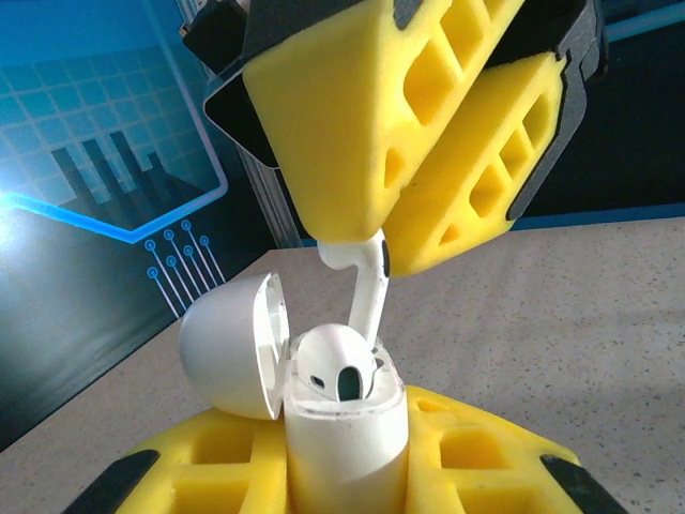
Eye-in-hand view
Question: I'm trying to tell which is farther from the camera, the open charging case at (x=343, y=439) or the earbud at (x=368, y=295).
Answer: the earbud

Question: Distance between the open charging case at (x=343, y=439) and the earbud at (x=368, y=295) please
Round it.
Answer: about 3 centimeters

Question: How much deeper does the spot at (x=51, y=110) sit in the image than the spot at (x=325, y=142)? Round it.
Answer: about 48 centimeters

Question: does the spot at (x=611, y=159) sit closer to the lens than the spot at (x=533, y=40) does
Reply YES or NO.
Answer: NO

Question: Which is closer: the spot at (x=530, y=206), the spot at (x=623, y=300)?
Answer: the spot at (x=623, y=300)

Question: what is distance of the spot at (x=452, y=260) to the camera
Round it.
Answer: about 55 centimeters

